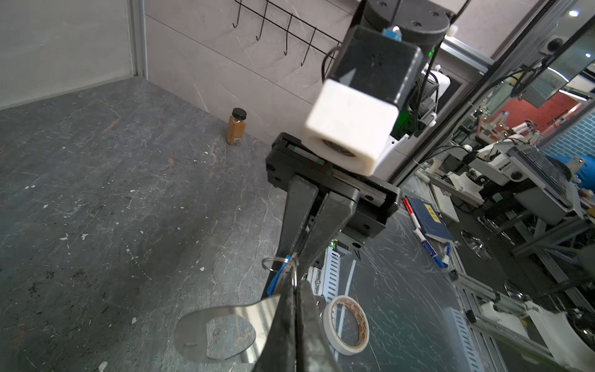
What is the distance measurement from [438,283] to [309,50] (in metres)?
0.751

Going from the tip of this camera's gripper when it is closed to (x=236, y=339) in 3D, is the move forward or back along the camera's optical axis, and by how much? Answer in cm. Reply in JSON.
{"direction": "forward", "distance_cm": 25.1}

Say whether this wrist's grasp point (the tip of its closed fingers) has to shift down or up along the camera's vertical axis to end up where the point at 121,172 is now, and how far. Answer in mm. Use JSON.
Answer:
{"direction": "up", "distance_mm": 59}

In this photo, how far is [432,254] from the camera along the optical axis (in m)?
0.673

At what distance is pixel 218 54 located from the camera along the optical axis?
699mm

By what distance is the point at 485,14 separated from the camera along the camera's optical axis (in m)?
0.500

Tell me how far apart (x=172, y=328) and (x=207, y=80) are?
0.709 metres

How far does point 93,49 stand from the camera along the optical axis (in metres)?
0.605

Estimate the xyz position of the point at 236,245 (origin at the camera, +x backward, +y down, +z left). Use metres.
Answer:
(-0.455, 0.141, 0.132)

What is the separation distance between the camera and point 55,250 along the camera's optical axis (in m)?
0.333

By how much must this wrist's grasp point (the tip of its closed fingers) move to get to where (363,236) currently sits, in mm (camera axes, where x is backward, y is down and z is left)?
(-84, -3, -57)

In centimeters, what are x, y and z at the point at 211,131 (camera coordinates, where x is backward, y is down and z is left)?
(-68.3, -13.6, 28.1)

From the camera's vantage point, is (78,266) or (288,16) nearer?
(78,266)

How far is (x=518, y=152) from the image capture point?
0.469 meters

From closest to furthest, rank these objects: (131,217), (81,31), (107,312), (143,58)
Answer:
1. (107,312)
2. (131,217)
3. (81,31)
4. (143,58)

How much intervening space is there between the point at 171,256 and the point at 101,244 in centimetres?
11.3

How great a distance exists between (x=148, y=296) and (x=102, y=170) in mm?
289

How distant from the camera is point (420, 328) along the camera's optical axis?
0.487 meters

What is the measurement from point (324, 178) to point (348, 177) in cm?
1.9

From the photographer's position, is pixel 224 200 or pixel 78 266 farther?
pixel 224 200

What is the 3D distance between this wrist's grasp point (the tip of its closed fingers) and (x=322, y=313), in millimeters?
397

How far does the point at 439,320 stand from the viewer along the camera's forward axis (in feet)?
1.722

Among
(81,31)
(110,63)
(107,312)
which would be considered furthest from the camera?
(110,63)

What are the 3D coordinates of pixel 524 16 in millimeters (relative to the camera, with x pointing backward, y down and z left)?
(-484, -347, -532)

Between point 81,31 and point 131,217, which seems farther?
point 81,31

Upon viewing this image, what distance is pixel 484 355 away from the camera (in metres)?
0.510

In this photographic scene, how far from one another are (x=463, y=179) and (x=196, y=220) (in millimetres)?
1304
